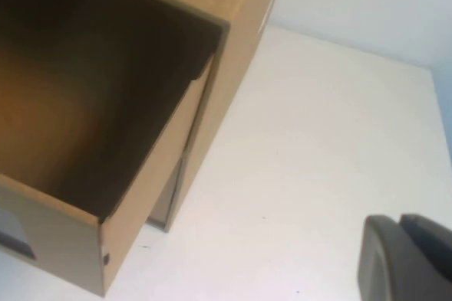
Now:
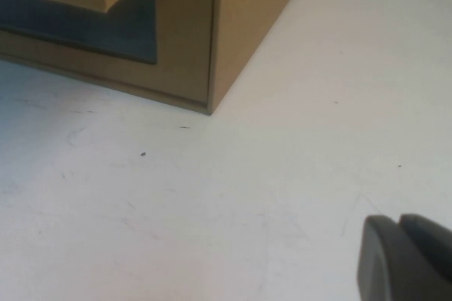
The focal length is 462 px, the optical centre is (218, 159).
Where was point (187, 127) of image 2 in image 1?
[148, 246]
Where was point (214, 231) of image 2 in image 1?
out of view
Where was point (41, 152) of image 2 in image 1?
[35, 275]
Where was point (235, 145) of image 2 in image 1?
[184, 267]
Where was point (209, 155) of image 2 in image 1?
[164, 279]
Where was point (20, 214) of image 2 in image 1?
out of view
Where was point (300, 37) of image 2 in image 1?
[246, 130]
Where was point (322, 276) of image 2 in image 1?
out of view
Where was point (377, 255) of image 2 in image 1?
on the gripper
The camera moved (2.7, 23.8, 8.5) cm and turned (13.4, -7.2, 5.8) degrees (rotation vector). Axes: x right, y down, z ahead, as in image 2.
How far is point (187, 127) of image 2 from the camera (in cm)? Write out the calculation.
Match in image 1: (148, 246)
Lens distortion: small
Without the rotation = (148, 246) rotated by (-13.4, 7.2, -5.8) degrees = (219, 368)
Shift in y = 368 - 127 = 241 px
Pixels from centre = 368 - 159 = 209 px
Depth = (focal length * move down - pixels from centre * move ahead) / shift = (462 * 23.8 - 209 * 8.5) / 241 = (10995.6 - 1776.5) / 241 = 9219.1 / 241 = 38.3 cm
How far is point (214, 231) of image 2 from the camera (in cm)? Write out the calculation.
Match in image 1: out of view, so can't triangulate
Depth ≈ 29.7 cm
